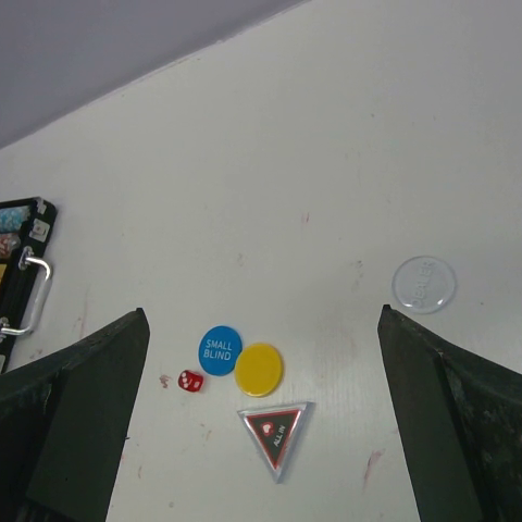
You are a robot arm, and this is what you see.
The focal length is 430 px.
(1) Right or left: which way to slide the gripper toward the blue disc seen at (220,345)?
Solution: left
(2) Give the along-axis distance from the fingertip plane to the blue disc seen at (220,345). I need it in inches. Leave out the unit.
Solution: 5.3
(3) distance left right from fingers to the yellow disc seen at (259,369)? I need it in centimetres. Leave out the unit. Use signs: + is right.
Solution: -1.3
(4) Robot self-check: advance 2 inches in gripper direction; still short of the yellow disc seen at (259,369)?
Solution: yes
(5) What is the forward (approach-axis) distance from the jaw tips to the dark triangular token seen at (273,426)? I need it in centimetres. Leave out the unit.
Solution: 4.9
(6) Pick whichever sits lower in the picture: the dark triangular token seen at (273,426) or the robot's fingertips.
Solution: the dark triangular token seen at (273,426)
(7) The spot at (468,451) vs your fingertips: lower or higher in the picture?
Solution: lower
